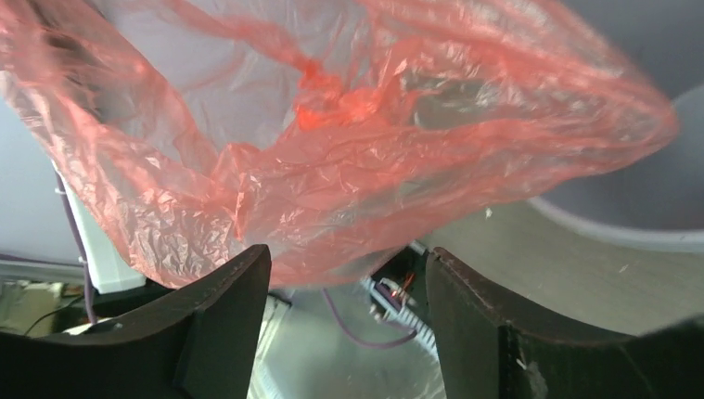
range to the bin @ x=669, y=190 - 43.2 centimetres.
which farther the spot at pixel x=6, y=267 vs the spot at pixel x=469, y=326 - The spot at pixel x=6, y=267.
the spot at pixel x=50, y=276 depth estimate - 67.8 centimetres.
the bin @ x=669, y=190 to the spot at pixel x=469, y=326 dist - 46.6 centimetres.
